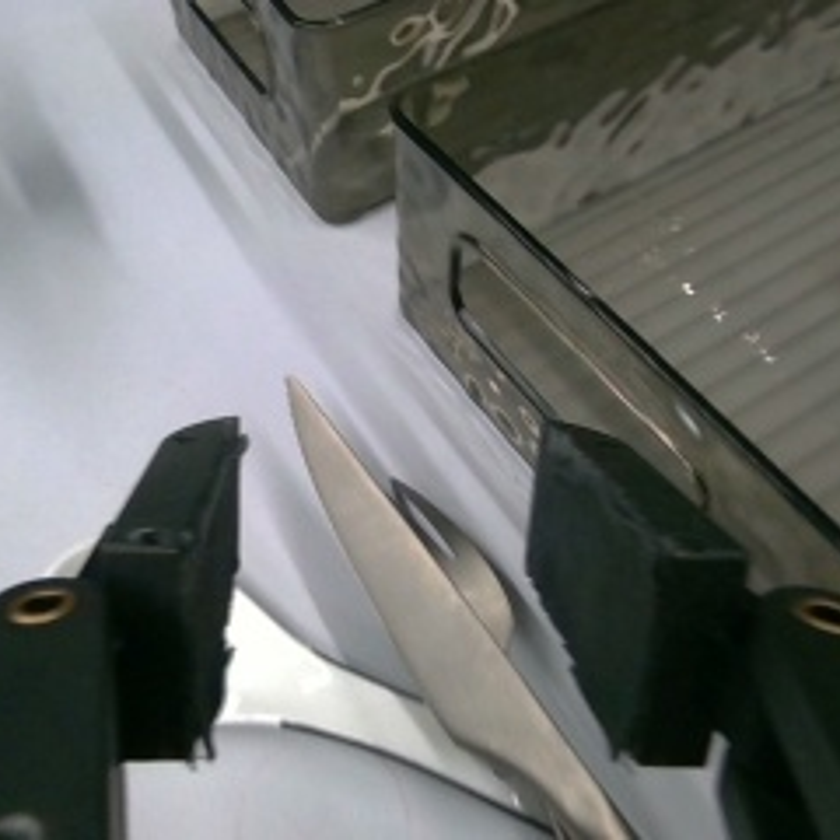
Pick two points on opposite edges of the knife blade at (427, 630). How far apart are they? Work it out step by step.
Actual span ≈ 1.8 cm
Edge pixels: (401, 650), (466, 602)
Span in the image = sqrt((466 - 401)^2 + (650 - 602)^2) = 81 px
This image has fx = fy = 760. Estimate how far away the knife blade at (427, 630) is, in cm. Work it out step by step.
Distance from the camera = focal length * actual span / span in the image = 760 * 1.8 / 81 = 16.9 cm
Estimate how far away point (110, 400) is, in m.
0.241
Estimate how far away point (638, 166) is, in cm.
26.2
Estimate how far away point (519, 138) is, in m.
0.222
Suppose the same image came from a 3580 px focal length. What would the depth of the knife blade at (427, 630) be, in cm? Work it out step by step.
Distance from the camera = focal length * actual span / span in the image = 3580 * 1.8 / 81 = 79.6 cm
